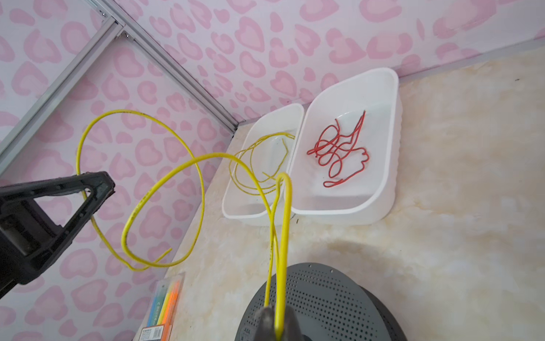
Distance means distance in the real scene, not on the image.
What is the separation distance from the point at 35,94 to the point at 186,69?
1.136ft

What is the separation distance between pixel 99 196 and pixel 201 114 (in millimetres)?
633

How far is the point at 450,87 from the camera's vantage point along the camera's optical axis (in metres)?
0.376

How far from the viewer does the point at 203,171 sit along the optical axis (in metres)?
0.808

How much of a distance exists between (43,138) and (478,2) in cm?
83.3

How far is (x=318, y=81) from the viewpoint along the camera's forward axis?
57.4 centimetres

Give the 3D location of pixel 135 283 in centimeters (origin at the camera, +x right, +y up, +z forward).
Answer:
(-37.3, -28.9, 66.8)

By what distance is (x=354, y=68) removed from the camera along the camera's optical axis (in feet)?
1.666

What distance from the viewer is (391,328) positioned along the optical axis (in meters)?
0.263

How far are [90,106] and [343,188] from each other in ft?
2.041

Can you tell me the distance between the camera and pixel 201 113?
0.809 m

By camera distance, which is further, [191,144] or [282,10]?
[191,144]

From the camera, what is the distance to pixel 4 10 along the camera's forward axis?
52.3cm

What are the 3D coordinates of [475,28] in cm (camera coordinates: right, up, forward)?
(30.2, 19.7, 37.0)

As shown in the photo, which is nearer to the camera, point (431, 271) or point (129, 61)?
point (431, 271)

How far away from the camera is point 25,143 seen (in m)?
0.506

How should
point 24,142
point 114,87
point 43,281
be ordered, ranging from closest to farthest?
point 24,142
point 43,281
point 114,87

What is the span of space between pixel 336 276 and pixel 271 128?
36.9 cm

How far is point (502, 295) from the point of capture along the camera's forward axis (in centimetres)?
22.5

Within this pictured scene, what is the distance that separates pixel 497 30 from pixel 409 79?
122 mm

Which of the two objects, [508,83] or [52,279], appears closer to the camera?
[508,83]

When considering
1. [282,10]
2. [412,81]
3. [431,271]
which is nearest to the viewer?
[431,271]

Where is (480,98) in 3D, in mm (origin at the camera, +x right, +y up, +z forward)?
(286, 92, 338)
